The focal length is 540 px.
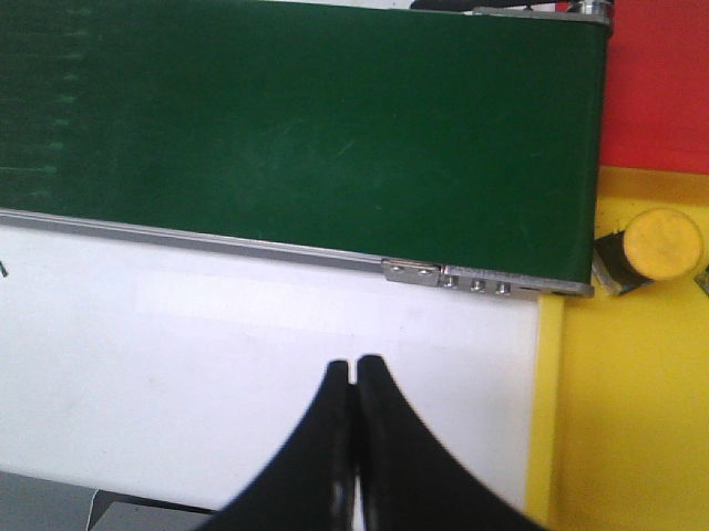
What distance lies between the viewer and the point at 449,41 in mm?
318

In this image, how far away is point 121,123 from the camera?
329mm

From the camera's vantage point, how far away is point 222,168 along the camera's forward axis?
0.318 meters

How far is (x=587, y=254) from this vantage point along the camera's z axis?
0.290 metres

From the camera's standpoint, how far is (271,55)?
1.073 ft

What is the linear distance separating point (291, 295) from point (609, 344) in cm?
20.6

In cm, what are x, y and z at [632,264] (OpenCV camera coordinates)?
(14.4, 0.6, 28.1)

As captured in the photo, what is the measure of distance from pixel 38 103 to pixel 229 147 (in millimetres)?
126

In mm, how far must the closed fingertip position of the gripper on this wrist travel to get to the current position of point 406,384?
247

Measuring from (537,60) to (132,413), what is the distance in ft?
1.106

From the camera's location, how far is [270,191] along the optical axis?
1.025 feet

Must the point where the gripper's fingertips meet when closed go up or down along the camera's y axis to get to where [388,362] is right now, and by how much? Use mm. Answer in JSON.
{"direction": "down", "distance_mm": 40}

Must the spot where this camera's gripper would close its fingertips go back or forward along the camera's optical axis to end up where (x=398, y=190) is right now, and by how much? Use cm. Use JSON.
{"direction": "forward", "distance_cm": 18.9}

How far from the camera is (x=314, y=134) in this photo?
316 millimetres

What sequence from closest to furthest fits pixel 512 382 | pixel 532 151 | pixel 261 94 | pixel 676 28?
1. pixel 532 151
2. pixel 261 94
3. pixel 512 382
4. pixel 676 28

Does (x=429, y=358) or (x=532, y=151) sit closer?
(x=532, y=151)

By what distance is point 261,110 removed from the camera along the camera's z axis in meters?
0.322

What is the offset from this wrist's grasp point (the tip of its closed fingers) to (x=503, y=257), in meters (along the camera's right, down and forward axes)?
(0.079, -0.029, 0.177)

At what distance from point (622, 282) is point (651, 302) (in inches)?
1.51

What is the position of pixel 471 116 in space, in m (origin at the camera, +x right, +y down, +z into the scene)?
(0.068, -0.077, 0.309)

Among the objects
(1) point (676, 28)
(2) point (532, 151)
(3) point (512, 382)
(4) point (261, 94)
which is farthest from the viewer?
(1) point (676, 28)

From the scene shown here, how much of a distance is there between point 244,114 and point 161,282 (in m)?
0.138

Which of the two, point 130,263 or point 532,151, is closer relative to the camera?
point 532,151

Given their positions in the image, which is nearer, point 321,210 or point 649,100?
point 321,210

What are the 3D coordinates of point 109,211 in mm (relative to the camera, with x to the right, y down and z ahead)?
(-141, -24, 319)

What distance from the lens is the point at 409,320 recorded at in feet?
1.189

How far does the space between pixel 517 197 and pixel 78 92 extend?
26.9 centimetres
